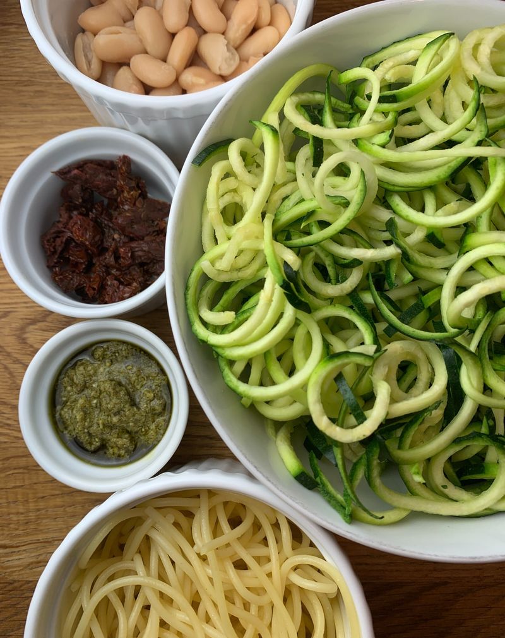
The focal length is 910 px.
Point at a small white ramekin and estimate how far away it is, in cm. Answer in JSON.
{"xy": [42, 403], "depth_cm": 35.8}
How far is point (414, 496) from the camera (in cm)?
30.0
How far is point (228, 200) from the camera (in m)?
0.31
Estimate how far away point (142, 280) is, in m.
0.36
